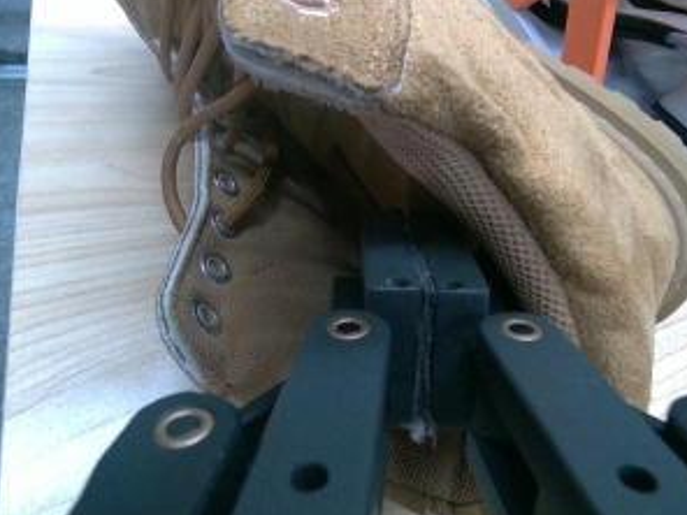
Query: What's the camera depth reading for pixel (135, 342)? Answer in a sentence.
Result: In this image, the depth of pixel (135, 342) is roughly 17.9 cm.
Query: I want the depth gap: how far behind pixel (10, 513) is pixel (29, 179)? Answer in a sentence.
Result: Relative to the camera, pixel (29, 179) is deeper than pixel (10, 513) by 6.3 cm.
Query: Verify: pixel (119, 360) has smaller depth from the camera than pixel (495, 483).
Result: No.
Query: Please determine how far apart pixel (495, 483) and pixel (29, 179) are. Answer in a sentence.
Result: The distance from pixel (495, 483) to pixel (29, 179) is 21.1 cm.
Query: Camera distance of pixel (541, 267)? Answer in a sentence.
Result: The image puts pixel (541, 267) at a depth of 8.7 cm.
